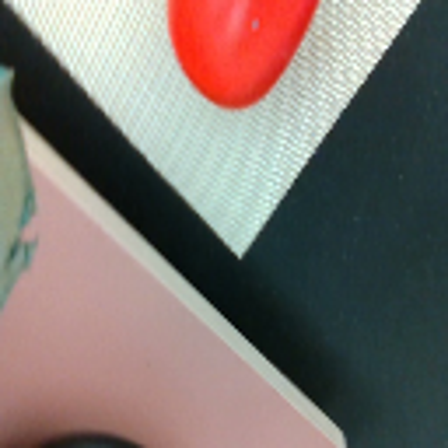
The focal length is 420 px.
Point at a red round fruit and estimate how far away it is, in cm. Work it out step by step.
Position in the image: (239, 43)
Endpoints: (176, 54), (292, 54)
Size in pixels = 292 - 176 = 116 px
Physical size ≈ 3.8 cm
Depth = focal length * physical size / size in pixels = 420 * 3.8 / 116 = 13.8 cm
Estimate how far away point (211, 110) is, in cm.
18.0
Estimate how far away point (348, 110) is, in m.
0.178
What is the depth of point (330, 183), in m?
0.190
